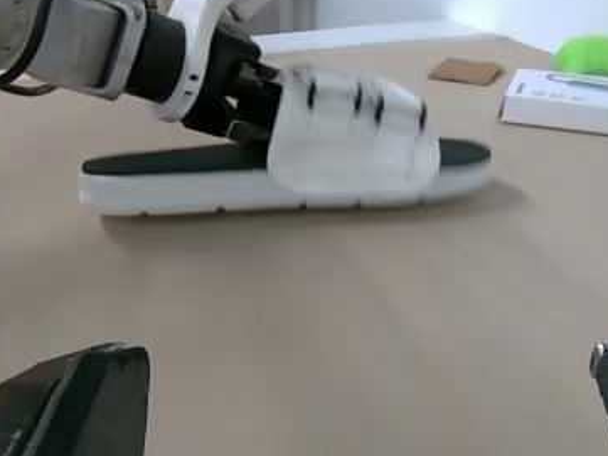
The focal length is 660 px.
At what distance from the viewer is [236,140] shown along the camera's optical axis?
0.438 m

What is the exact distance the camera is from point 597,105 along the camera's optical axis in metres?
0.619

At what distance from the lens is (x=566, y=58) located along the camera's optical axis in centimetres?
73.5

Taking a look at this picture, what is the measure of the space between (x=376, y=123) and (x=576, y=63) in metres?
0.405

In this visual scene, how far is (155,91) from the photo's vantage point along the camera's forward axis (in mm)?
400

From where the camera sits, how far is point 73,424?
0.067 metres

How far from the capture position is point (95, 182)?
422mm

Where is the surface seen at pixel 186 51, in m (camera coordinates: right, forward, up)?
(-0.069, 0.398, 0.102)

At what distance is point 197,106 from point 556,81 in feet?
1.385

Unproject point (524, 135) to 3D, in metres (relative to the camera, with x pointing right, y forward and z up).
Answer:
(0.208, 0.630, 0.086)

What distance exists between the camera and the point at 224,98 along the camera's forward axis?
0.425 meters

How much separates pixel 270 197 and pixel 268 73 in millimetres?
79

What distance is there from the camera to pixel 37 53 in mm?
354

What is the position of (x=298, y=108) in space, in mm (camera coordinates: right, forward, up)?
(-3, 418, 73)

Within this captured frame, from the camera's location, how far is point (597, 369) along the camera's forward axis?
0.332ft
